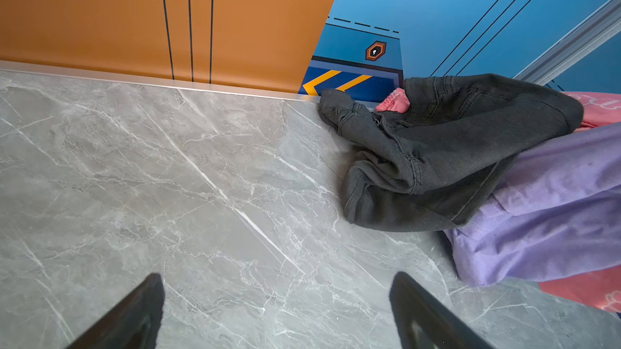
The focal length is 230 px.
If this picture were projected onto a screen, which side would the lavender cloth @ (x=543, y=232) be on for the audience in front: right or left?

Right.

Suppose the lavender cloth @ (x=543, y=232) gets bumped leftward in the photo. Does that move it toward the centre?

Yes.

Viewed in portrait after a clockwise quarter-turn, does the black garment @ (x=434, y=159) lie toward the top or bottom?

Bottom.

